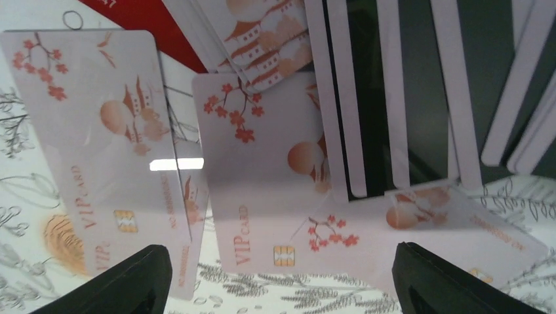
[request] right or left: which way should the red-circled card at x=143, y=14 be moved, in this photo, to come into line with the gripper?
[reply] Right
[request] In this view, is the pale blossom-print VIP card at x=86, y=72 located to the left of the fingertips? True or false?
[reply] True
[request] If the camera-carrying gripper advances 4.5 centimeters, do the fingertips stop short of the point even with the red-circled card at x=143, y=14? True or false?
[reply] False
